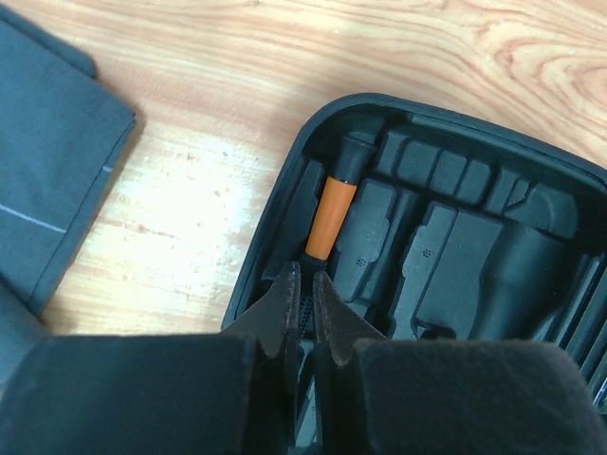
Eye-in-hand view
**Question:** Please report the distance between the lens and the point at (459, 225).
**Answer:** 15.7 centimeters.

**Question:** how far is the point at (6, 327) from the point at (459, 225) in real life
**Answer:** 19.3 centimeters.

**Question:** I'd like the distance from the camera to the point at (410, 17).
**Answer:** 15.0 centimeters.

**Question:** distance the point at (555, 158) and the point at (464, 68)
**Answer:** 5.3 centimeters.

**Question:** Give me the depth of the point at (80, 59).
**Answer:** 14.4 centimeters.

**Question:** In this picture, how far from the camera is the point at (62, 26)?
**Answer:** 14.4 centimeters.

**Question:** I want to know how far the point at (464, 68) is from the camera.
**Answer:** 15.5 centimeters.

